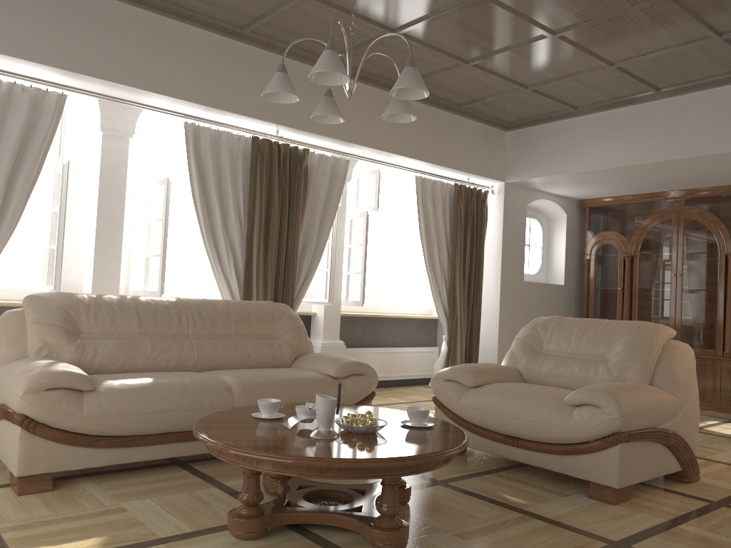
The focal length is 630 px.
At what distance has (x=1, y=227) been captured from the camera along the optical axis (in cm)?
397

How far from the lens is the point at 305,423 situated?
275 centimetres

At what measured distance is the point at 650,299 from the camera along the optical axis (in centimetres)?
703

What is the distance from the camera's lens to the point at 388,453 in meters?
2.28

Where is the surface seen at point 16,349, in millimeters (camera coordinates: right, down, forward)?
(-1847, 403, 3354)

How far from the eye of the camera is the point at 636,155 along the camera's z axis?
5758 mm

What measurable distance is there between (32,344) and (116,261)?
4.91 feet

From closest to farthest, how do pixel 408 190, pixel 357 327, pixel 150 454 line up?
pixel 150 454
pixel 357 327
pixel 408 190

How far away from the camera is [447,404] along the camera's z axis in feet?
12.8

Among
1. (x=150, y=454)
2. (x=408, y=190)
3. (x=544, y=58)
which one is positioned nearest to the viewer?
(x=150, y=454)

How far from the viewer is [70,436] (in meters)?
2.92

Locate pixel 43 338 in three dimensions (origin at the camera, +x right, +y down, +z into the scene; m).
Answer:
(-1.71, 0.34, 3.35)

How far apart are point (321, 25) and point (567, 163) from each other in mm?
2991

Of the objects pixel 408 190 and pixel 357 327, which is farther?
pixel 408 190

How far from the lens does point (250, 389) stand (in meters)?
3.52

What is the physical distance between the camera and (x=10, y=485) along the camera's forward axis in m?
2.90

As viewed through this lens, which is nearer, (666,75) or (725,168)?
(666,75)

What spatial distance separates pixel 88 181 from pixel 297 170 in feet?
5.39

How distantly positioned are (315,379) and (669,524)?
6.57 ft

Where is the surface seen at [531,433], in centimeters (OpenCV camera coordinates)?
(90, 87, 344)

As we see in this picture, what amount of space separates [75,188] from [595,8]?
13.0ft

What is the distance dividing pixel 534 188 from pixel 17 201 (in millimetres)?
5183

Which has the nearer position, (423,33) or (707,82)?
(423,33)
